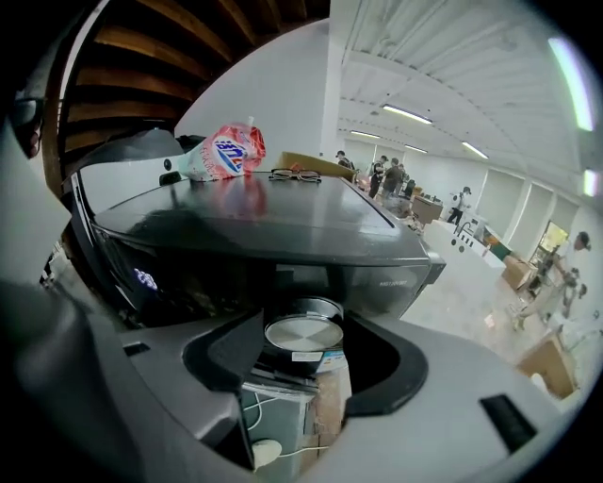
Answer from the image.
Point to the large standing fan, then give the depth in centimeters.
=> I don't see any large standing fan in this image.
